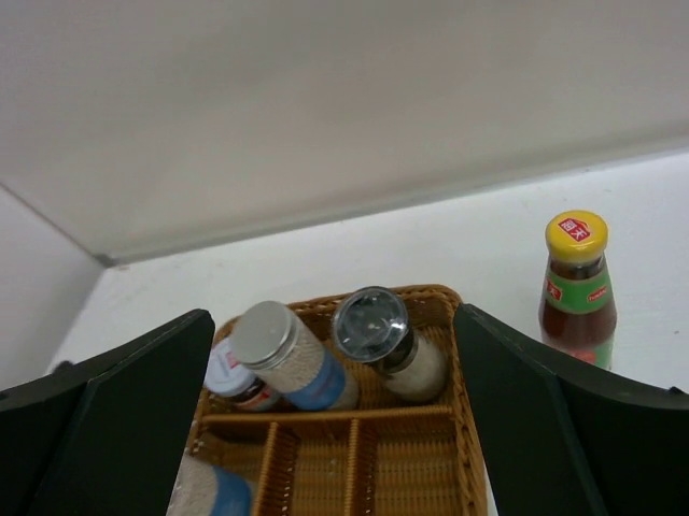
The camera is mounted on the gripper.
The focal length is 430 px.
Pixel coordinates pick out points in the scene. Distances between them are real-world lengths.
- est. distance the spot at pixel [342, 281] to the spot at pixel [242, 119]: 24.8cm
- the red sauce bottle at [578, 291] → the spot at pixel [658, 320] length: 17.6cm
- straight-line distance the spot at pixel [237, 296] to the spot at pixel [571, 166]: 48.5cm
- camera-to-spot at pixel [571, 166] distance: 53.2cm
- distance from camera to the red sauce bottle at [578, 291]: 26.6cm
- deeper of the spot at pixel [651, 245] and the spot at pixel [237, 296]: the spot at pixel [237, 296]
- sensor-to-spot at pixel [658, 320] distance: 37.6cm
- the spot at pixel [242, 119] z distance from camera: 55.2cm
